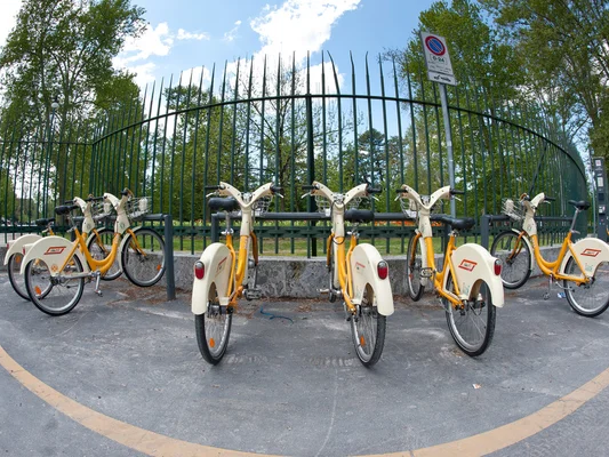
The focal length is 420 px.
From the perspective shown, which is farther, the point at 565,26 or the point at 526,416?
the point at 565,26

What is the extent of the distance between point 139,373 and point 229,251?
1.09m

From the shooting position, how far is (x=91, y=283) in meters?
6.08

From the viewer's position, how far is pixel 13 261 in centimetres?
535

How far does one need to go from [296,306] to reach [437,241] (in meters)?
2.86

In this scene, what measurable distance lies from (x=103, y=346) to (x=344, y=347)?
1993 millimetres

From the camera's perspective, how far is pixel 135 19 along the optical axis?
22296mm

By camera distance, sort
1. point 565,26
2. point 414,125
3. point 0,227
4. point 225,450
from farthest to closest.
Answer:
point 565,26
point 0,227
point 414,125
point 225,450

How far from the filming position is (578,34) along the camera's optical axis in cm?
1966

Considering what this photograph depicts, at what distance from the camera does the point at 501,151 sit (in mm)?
6680

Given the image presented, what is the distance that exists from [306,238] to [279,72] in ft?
7.06

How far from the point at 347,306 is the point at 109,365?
1825 millimetres

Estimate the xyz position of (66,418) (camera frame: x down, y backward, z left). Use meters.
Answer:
(1.05, -2.30, 1.31)

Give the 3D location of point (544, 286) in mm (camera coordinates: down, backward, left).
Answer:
(840, -6196, -3497)

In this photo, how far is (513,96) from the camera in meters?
21.2

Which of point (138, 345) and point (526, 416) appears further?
point (138, 345)

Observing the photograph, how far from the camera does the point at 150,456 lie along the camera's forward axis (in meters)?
1.98

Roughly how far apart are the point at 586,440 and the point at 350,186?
5542 mm

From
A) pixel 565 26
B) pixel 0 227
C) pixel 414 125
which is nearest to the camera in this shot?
pixel 414 125

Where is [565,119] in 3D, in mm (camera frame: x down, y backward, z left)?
(-5947, -23175, -14189)

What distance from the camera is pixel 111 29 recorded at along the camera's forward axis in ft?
69.3

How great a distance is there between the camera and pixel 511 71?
2248 cm

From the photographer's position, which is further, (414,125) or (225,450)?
(414,125)
